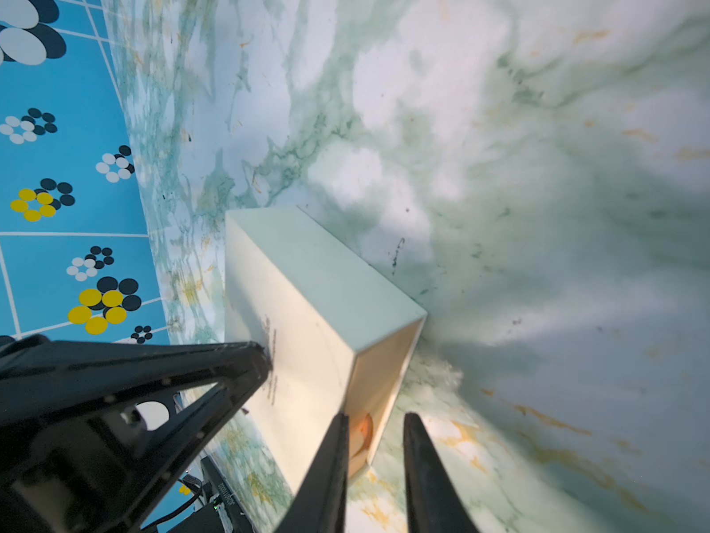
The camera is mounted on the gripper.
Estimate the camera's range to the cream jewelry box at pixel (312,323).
3.8 inches
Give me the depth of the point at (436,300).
4.1 inches
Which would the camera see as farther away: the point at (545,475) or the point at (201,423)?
The point at (201,423)
